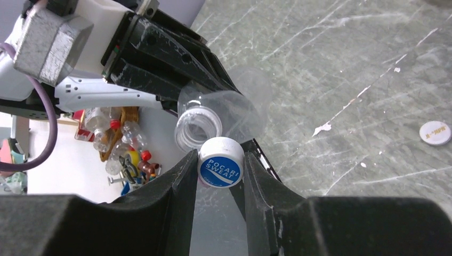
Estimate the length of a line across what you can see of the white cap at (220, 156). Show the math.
Real span ~ 3.1 cm
Edges: (219, 188), (222, 137)
Span in pixels = sqrt((222 - 219)**2 + (188 - 137)**2) = 51 px
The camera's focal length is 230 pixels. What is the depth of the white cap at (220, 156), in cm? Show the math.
Distance = focal length * real span / span in pixels = 230 * 3.1 / 51 = 14.0 cm
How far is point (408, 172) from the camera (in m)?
0.303
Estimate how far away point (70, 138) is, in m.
2.884
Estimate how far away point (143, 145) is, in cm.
80.9
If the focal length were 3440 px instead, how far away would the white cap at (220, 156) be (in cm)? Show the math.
Distance = focal length * real span / span in pixels = 3440 * 3.1 / 51 = 209.1 cm
